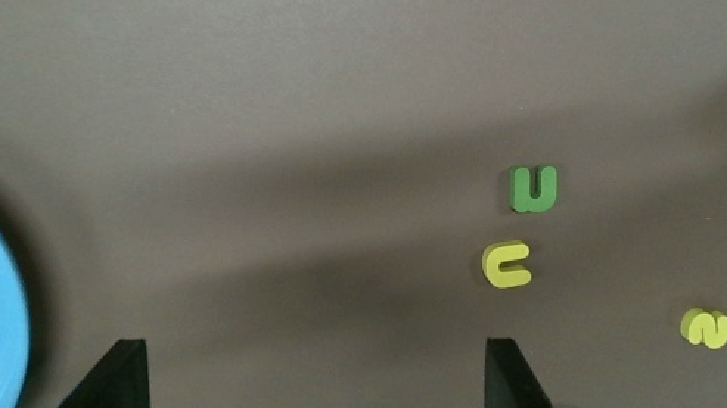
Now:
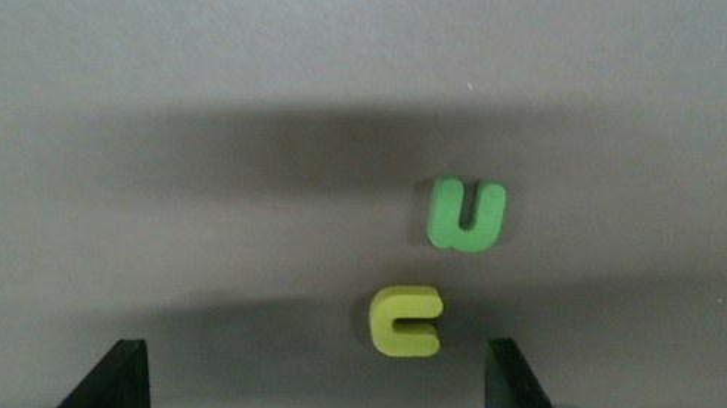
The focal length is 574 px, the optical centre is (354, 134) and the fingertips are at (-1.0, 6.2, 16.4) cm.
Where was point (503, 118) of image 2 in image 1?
[547, 123]
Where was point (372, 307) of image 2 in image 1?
[484, 259]
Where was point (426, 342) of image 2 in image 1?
[523, 275]
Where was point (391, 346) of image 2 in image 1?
[500, 281]
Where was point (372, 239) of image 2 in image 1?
[476, 215]
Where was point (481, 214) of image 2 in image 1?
[543, 186]
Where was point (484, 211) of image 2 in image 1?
[545, 184]
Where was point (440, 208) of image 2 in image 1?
[516, 187]
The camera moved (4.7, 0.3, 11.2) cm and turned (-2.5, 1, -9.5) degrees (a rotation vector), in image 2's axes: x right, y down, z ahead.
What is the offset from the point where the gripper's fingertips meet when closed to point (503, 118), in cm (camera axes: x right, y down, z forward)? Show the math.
Match in image 1: (547, 123)
Lens distortion: small
Corrected for the turn = (547, 123) rotated by (2.5, -1, 9.5) degrees = (537, 129)
Parallax in x = 537 − 503 = 34 px
Pixels from centre = 537 − 354 = 183 px
Depth = (focal length × move right − pixels from centre × move ahead) / parallax = (574 × 4.7 − 183 × 11.2) / 34 = (2697.8 − 2049.6) / 34 = 648.2 / 34 = 19.1 cm
Right of the camera = (x − centre x) × depth / focal length = (503 − 354) × 19.1 / 574 = 5.0 cm
Down from the camera = (y − centre y) × depth / focal length = (118 − 134) × 19.1 / 574 = -0.5 cm
Offset = (right, down, depth) − fingertips = (5.0, -0.5, 19.1) − (-1.0, 6.2, 16.4) = (6.0, -6.7, 2.7) cm
Is that point where the fingertips would close? no
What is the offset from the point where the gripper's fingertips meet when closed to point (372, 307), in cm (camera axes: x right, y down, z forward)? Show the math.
Match in image 1: (484, 259)
Lens distortion: small
Corrected for the turn = (484, 259) rotated by (2.5, -1, 9.5) degrees = (452, 251)
Parallax in x = 452 − 372 = 80 px
Pixels from centre = 452 − 354 = 98 px
Depth = (focal length × move right − pixels from centre × move ahead) / parallax = (574 × 4.7 − 98 × 11.2) / 80 = (2697.8 − 1097.6) / 80 = 1600.2 / 80 = 20.0 cm
Right of the camera = (x − centre x) × depth / focal length = (372 − 354) × 20.0 / 574 = 0.6 cm
Down from the camera = (y − centre y) × depth / focal length = (307 − 134) × 20.0 / 574 = 6.0 cm
Offset = (right, down, depth) − fingertips = (0.6, 6.0, 20.0) − (-1.0, 6.2, 16.4) = (1.6, -0.2, 3.6) cm
Is that point where the fingertips would close? no
